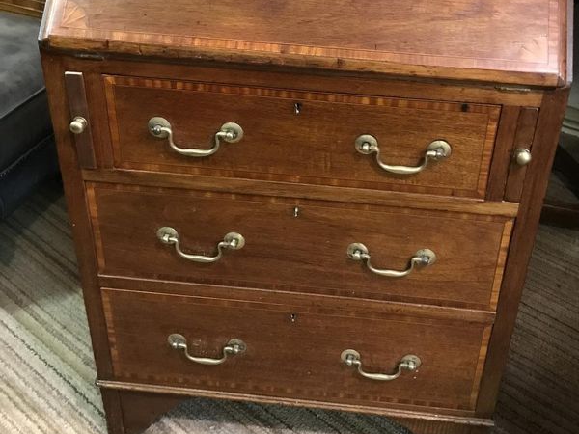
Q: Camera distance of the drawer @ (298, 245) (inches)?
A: 73.5
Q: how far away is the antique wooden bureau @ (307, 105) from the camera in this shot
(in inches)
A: 67.2
